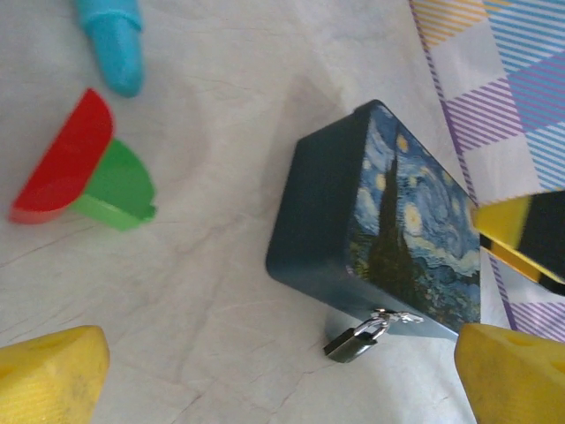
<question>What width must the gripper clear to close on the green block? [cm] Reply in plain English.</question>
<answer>From the image, the width of the green block is estimated at 3.2 centimeters.</answer>
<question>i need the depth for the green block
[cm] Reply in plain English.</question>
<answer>Relative to the camera, the green block sits at a depth of 15.7 centimeters.</answer>
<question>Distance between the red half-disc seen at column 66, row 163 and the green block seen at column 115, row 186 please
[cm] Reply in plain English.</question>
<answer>Taking depth into account, the red half-disc and the green block are 2.1 centimeters apart.</answer>
